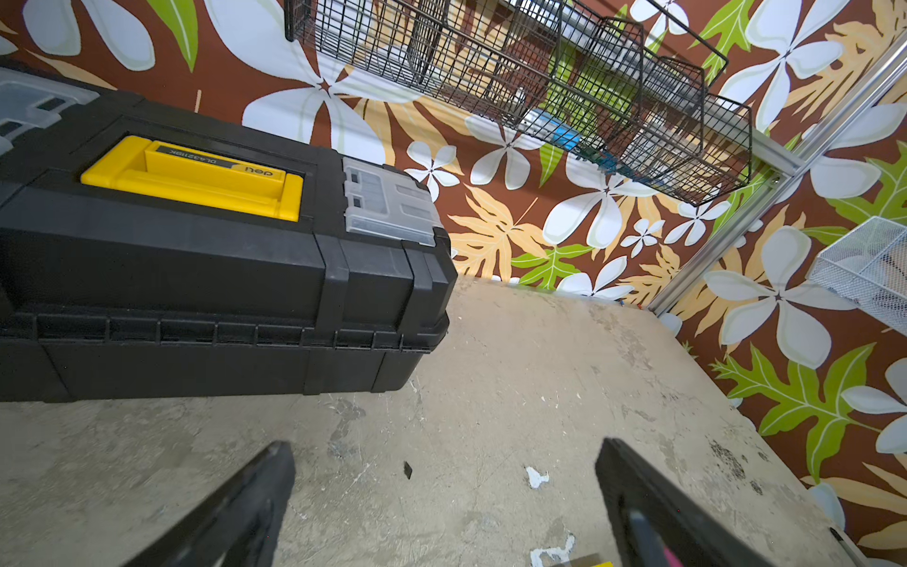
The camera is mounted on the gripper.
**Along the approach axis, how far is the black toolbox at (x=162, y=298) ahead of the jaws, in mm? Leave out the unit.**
122

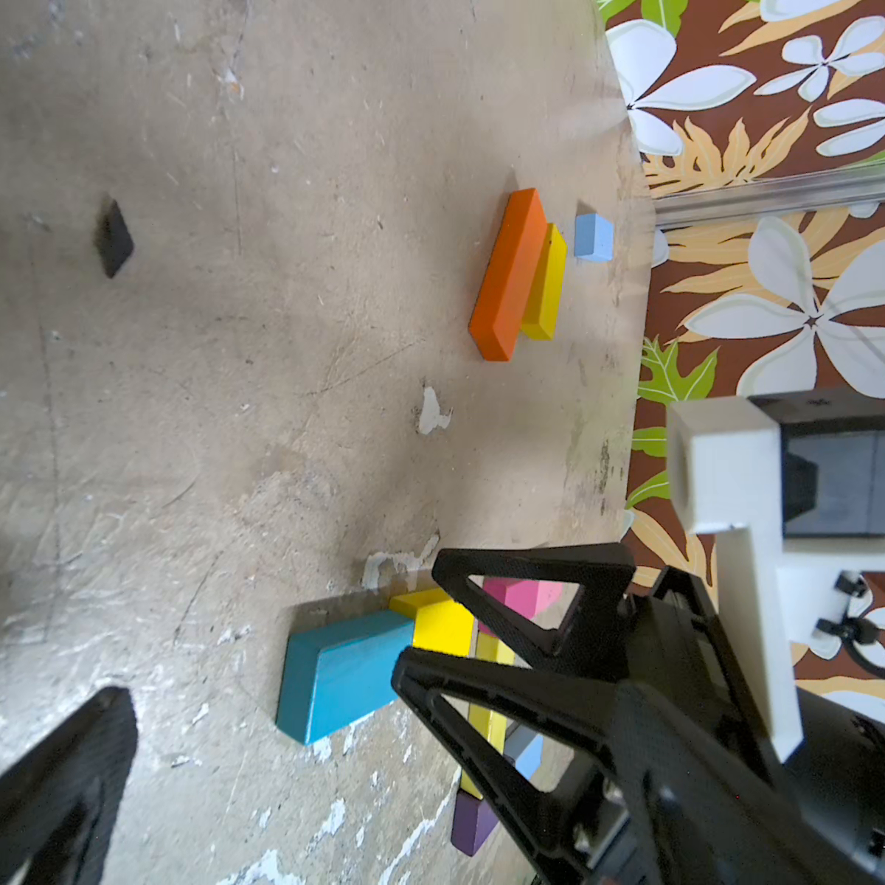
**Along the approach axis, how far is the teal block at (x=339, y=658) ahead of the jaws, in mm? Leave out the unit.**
56

